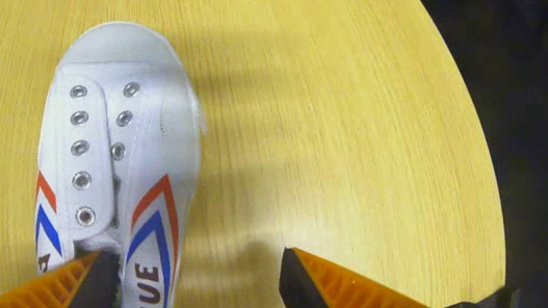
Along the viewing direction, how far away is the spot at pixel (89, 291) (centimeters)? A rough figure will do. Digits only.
11
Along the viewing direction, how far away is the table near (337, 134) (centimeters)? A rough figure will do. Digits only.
22
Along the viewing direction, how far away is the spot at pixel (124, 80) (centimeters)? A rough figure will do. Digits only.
17
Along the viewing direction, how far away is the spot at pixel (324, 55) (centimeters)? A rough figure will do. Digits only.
24
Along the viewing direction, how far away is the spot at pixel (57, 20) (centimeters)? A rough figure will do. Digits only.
21
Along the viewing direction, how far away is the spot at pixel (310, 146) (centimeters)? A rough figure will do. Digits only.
22
